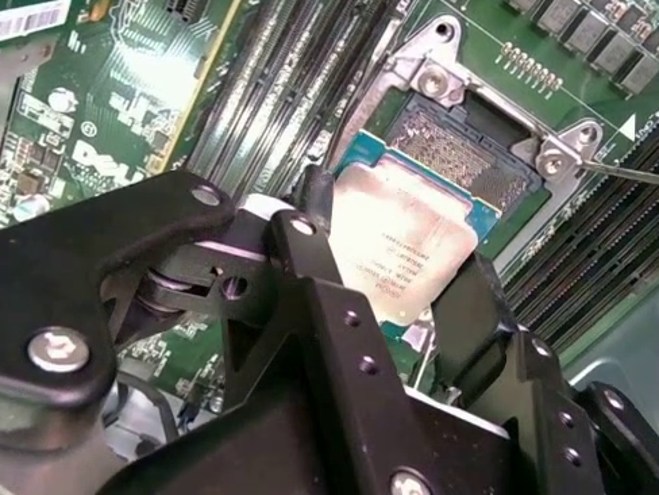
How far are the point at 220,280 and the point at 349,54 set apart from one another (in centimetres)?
8.9

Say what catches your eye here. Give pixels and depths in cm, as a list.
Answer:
- open socket (469,157): 17.3 cm
- cpu (397,244): 15.1 cm

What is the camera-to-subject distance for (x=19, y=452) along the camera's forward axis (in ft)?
0.20

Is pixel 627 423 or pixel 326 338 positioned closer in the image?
pixel 326 338

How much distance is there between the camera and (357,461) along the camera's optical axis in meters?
0.06

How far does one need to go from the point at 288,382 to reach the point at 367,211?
7.4cm

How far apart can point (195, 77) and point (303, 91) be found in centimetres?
3.5

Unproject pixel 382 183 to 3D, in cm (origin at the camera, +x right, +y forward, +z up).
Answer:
(1.4, 14.4, 1.7)

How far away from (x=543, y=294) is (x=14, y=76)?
0.593 ft

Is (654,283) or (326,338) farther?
(654,283)

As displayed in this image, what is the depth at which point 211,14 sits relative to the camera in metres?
0.16

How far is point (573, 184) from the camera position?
175mm

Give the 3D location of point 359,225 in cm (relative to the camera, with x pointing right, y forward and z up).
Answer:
(0.9, 14.9, 0.6)

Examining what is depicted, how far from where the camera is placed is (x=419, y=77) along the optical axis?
0.528 ft

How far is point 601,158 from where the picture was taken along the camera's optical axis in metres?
0.17

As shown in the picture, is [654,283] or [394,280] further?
[654,283]

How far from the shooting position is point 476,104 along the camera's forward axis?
6.59 inches

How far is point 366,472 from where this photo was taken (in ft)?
0.20
